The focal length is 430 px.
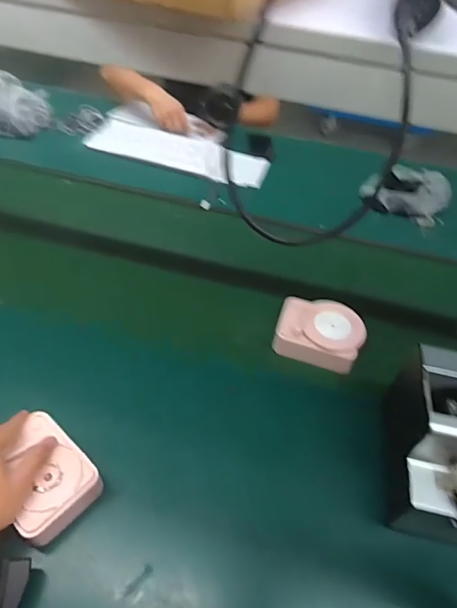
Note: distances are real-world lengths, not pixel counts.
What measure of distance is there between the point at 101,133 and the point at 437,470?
986mm

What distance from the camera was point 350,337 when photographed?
664 millimetres

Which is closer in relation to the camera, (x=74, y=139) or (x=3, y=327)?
(x=3, y=327)

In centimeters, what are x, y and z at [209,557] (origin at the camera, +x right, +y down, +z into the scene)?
(-3.2, 42.1, 71.2)

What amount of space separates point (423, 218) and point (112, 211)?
0.727 meters

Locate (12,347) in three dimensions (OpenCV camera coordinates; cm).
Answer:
(-35.5, 7.1, 70.5)

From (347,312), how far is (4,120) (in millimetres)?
922

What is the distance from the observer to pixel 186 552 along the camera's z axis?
0.718 metres

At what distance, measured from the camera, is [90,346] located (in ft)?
2.467

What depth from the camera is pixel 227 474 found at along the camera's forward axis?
0.729 metres

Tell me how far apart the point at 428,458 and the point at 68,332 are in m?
0.579

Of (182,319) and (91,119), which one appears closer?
(182,319)

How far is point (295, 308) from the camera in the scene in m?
0.694

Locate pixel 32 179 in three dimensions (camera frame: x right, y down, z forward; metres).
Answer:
(-0.467, -0.296, 1.023)

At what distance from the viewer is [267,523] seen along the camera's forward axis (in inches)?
27.33

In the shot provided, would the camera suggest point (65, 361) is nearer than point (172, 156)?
Yes

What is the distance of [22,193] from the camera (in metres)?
1.013

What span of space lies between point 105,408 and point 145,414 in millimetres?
71

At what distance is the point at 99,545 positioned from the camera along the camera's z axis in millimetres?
712

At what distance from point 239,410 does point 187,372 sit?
0.113 metres

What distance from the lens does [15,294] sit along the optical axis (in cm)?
71.2
